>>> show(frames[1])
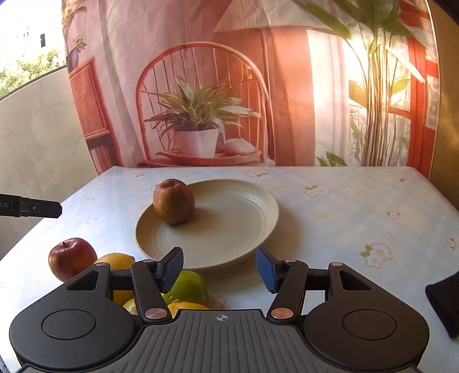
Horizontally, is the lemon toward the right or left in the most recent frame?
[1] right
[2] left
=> 2
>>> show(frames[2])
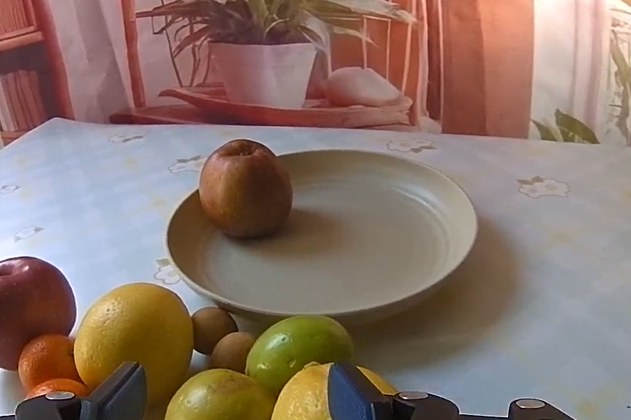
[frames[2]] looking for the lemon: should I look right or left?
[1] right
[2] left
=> 2
